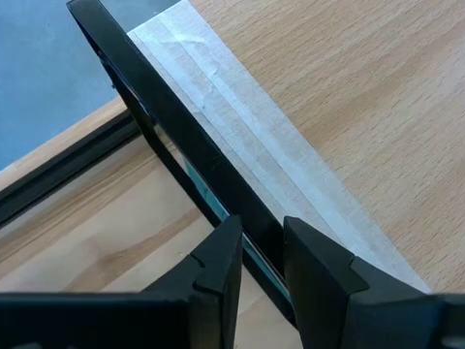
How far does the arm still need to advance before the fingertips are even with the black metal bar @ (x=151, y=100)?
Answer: 0.7 inches
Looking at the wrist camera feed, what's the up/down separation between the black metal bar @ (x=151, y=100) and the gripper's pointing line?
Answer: up by 1.7 inches
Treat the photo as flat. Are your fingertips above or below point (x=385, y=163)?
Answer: below
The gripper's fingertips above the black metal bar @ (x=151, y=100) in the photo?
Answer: no
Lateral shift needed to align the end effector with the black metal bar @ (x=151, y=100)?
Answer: left by 1.6 inches
